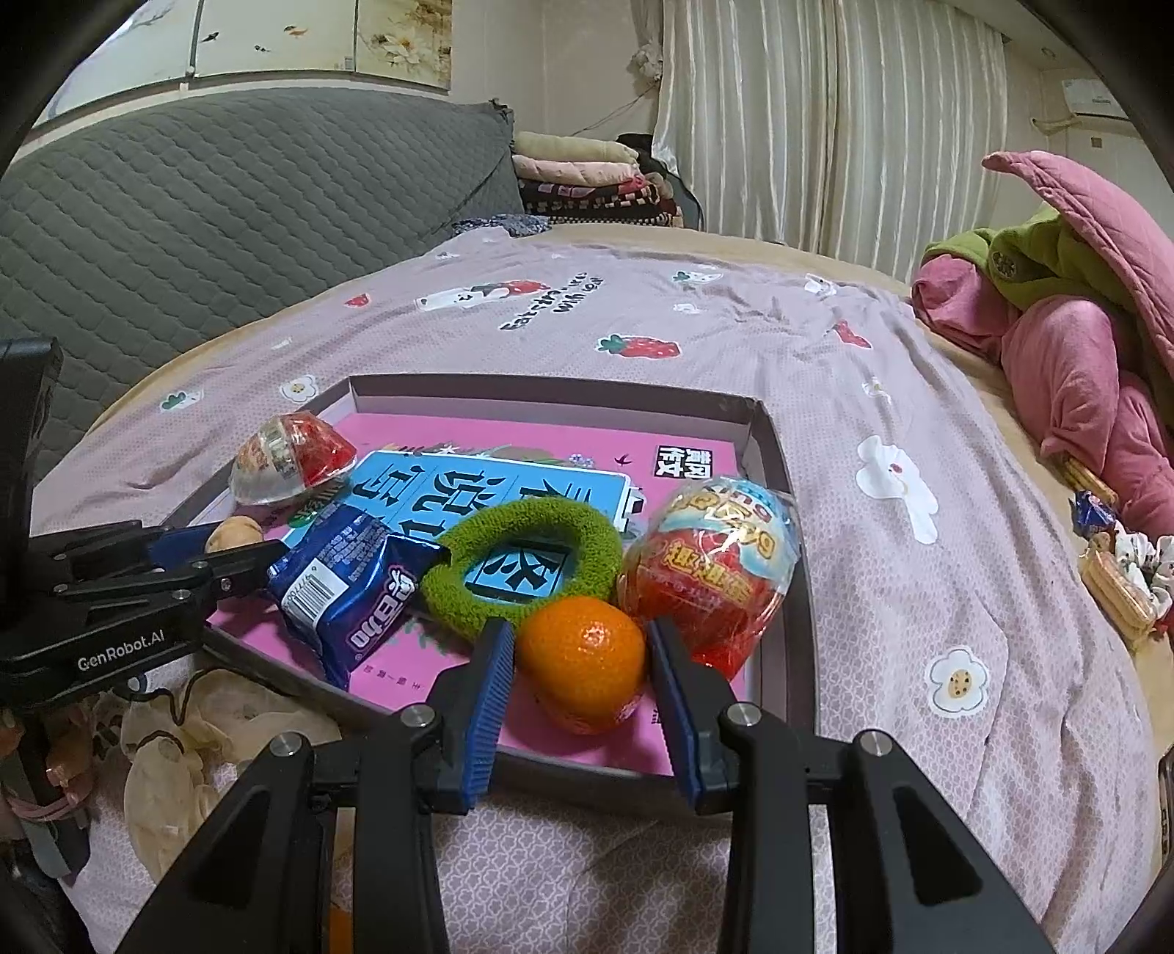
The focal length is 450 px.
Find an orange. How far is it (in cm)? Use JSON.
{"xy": [580, 650], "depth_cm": 10.9}
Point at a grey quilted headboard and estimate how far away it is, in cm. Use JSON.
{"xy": [250, 216], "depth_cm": 55.2}
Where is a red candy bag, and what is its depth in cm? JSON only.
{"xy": [295, 452], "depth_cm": 20.3}
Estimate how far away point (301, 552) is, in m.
0.15
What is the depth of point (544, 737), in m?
0.13
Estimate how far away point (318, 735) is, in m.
0.11
